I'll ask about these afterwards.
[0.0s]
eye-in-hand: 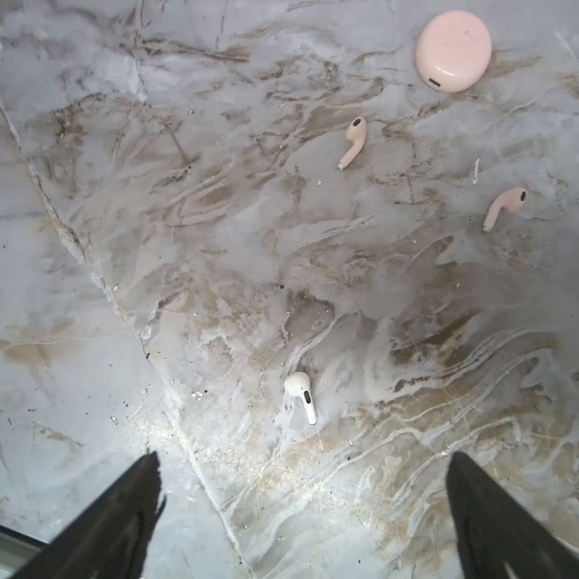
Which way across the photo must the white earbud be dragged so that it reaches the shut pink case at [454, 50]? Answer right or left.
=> Right
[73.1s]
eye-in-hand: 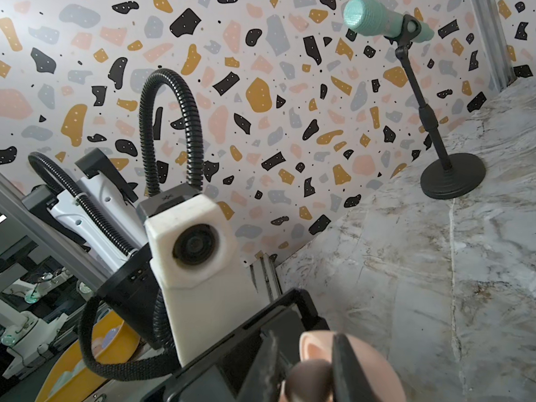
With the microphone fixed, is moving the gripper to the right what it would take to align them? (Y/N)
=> Y
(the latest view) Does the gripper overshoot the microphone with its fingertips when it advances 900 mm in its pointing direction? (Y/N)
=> Y
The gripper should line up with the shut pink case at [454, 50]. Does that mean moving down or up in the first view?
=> Up
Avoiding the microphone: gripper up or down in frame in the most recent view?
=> Down
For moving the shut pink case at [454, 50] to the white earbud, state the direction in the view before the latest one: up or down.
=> Down
